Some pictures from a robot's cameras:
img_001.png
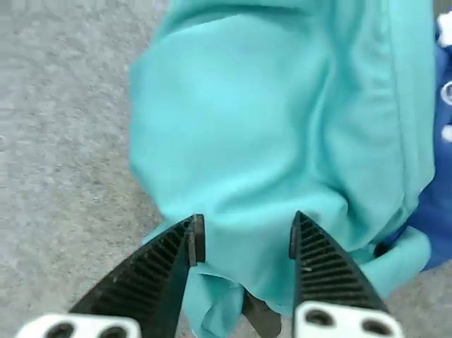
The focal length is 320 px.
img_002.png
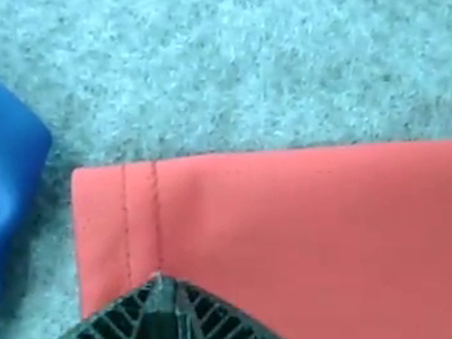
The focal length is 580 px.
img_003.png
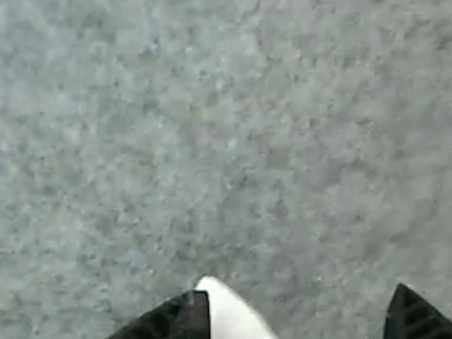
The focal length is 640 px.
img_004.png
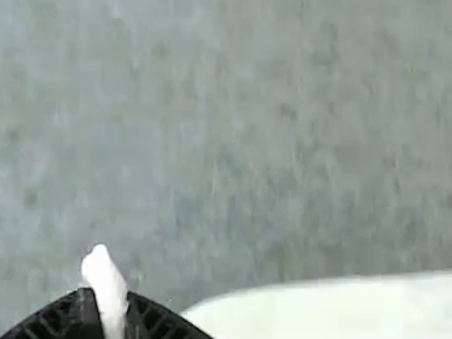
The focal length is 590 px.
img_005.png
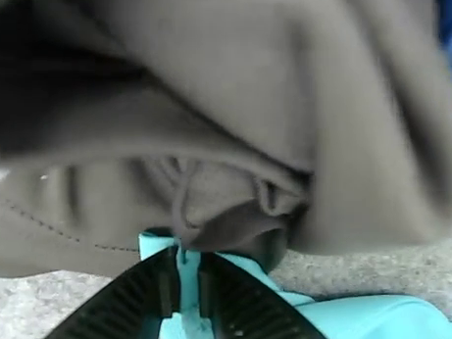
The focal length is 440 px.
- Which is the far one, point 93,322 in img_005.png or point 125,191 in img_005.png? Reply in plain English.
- That would be point 125,191 in img_005.png.
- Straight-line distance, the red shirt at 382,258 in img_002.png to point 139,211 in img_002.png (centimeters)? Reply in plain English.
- I'd say 5.2 centimetres.
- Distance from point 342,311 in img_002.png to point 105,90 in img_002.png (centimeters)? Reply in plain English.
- That's roughly 7.1 centimetres.
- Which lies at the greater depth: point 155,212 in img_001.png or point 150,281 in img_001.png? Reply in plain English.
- Point 155,212 in img_001.png is deeper.
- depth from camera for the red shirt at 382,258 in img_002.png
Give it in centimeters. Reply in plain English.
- It's 12.3 centimetres away.
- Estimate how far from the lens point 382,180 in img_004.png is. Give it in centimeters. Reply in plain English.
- Depth: 28.3 centimetres.
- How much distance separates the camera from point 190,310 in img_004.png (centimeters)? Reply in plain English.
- About 24.3 centimetres.
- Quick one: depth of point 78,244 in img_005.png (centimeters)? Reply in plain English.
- 13.3 centimetres from the camera.
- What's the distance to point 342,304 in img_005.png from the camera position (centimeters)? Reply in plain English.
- Close to 15.2 centimetres.
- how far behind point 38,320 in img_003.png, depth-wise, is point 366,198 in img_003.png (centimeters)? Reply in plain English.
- Close to 2.4 centimetres.
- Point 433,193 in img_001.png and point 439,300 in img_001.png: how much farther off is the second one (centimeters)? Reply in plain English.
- Point 439,300 in img_001.png is 4.0 centimetres farther back.
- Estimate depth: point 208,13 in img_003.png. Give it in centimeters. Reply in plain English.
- The depth is 15.4 centimetres.
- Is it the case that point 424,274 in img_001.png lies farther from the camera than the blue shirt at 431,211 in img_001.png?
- yes
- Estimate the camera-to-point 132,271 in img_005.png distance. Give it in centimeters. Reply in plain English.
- The camera is 11.1 centimetres from point 132,271 in img_005.png.
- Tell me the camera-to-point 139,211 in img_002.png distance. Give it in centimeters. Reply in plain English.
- It's roughly 12.2 centimetres from the lens.
